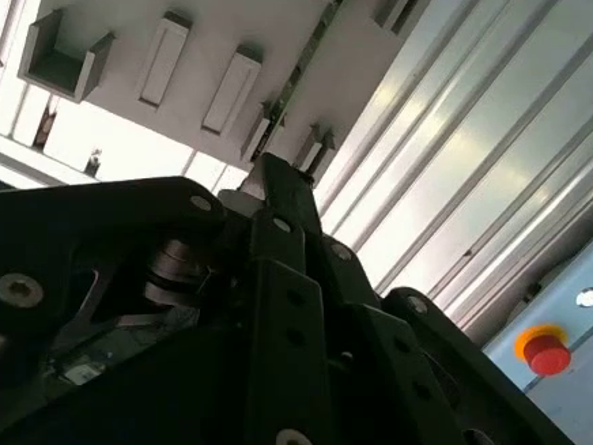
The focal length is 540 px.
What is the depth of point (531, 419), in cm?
9.6
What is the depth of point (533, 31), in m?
0.322
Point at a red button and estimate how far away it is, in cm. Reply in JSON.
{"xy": [547, 357], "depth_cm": 37.8}
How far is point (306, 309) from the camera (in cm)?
9.2
